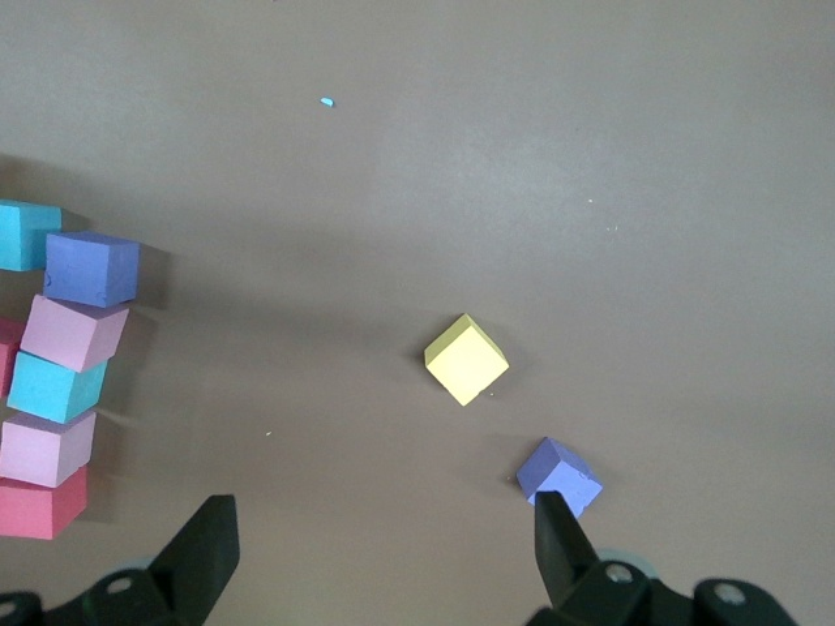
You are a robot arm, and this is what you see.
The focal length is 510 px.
The gap from the gripper tips to the yellow block at (465, 359) is around 0.34 m.
The in-plane displacement between the gripper axis and the blue block at (91, 266) amounts to 0.30 m to the left and 0.07 m up.
To be level with the blue block at (91, 266), the gripper must still advance 0.33 m.
